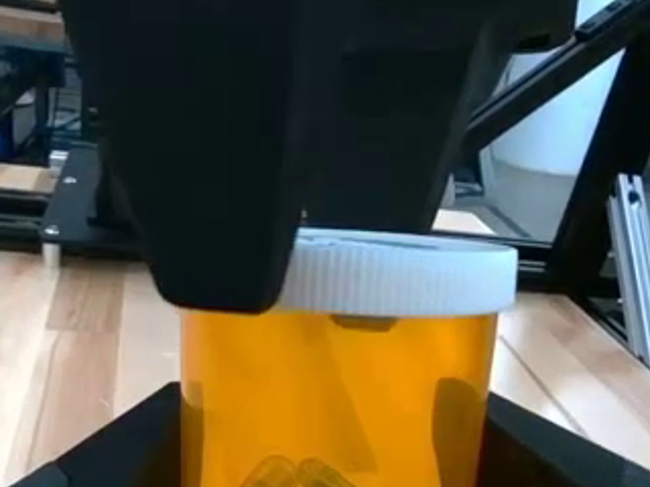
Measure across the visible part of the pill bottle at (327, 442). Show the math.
True size ~ 3.8 cm
Opposite edges: (183, 441), (480, 445)
Size in pixels = sqrt((480 - 183)**2 + (445 - 441)**2) = 297 px
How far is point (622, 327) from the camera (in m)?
0.51
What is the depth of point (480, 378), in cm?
8.1
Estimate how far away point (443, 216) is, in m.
0.67
